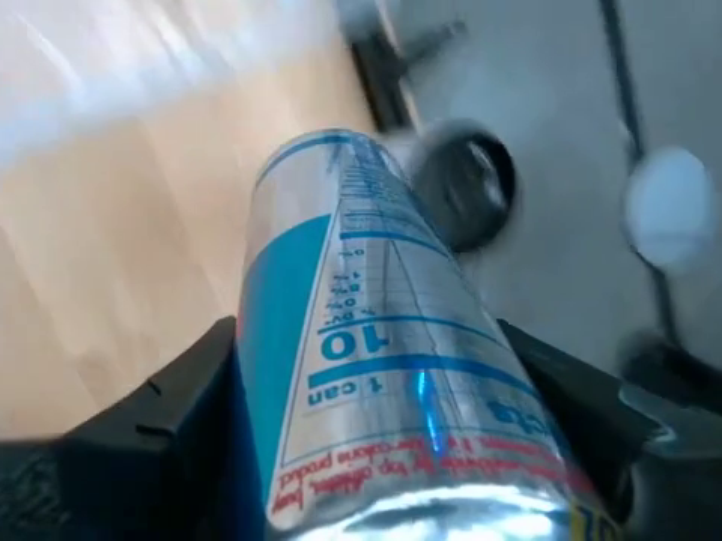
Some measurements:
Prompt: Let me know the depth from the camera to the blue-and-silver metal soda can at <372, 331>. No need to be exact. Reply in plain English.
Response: Roughly 3 inches.

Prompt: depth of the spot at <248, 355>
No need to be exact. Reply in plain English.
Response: The depth is 3 inches.

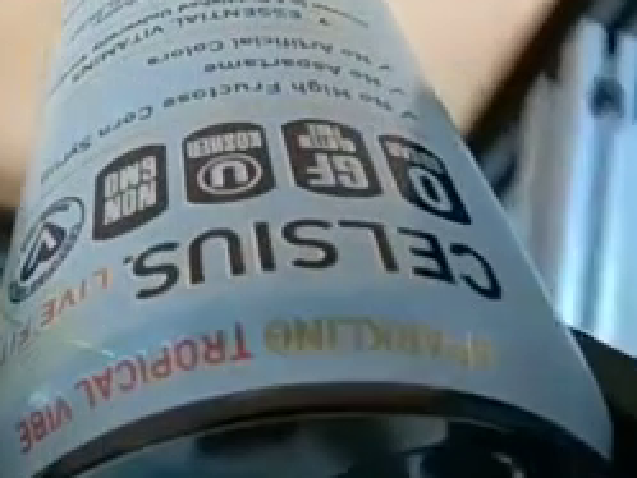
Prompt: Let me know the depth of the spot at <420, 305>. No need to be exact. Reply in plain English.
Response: Roughly 3 inches.

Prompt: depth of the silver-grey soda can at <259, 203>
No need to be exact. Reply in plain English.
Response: The depth is 3 inches.

